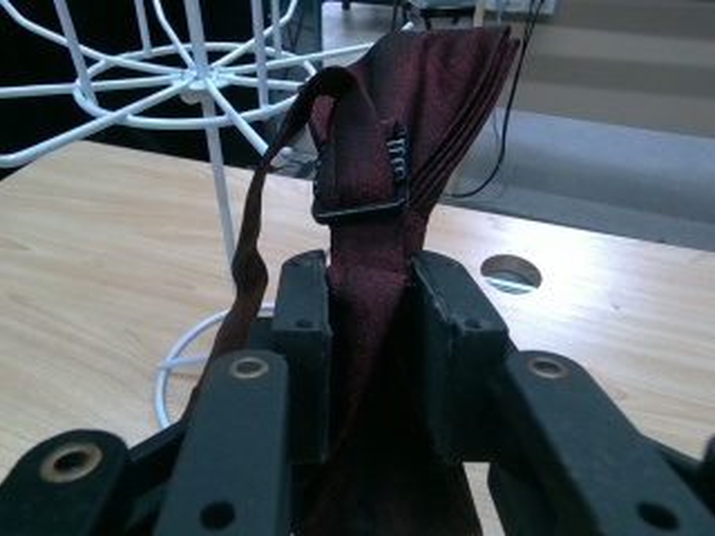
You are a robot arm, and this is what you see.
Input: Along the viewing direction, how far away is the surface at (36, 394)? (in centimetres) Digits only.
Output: 31.4
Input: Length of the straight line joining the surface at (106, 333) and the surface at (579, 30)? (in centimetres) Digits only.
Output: 141.9
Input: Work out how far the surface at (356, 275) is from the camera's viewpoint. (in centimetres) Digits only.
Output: 9.7
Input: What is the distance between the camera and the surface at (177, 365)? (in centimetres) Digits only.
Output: 32.6
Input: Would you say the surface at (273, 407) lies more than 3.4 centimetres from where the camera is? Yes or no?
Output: Yes
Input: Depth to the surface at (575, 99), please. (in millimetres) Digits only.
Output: 1427
